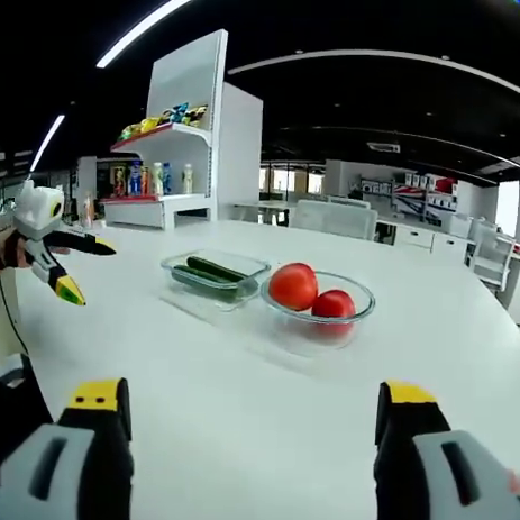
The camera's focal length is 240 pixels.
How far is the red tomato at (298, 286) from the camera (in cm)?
33.3
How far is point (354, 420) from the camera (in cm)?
18.8
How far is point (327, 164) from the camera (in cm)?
651.3
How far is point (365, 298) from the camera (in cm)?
32.6
